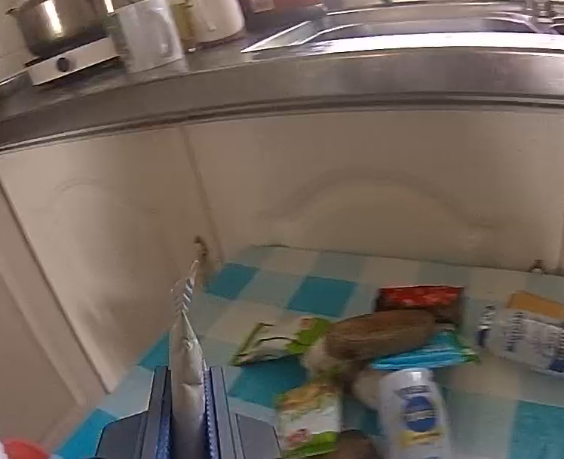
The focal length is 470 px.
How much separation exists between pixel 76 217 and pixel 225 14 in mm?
384

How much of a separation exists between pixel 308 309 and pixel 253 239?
0.147m

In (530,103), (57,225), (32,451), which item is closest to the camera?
(530,103)

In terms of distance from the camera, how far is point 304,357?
34.1cm

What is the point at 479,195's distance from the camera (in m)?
0.416

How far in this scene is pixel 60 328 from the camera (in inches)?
33.13

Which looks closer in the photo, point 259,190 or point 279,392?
point 279,392

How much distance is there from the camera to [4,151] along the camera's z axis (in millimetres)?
651

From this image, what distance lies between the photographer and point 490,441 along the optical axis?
0.898 ft

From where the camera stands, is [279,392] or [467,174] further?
[467,174]

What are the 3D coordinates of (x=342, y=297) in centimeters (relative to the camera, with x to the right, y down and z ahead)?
(5.9, 6.4, 44.2)

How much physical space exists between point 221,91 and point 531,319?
340 millimetres

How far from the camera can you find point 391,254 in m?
0.487

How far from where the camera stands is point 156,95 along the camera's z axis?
0.465 m

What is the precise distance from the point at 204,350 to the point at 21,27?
2.523ft

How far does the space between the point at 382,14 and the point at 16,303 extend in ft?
2.784

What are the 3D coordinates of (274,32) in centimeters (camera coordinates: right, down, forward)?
(-0.1, -29.4, 65.2)

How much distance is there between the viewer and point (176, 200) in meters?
0.565

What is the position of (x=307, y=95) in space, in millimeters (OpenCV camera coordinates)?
(25, -120, 409)

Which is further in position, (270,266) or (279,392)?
(270,266)

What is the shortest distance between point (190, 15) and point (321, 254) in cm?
40.5

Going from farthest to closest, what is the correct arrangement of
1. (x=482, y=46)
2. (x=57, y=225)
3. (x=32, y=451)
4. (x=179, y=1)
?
(x=57, y=225), (x=179, y=1), (x=32, y=451), (x=482, y=46)

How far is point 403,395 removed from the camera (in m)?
0.256
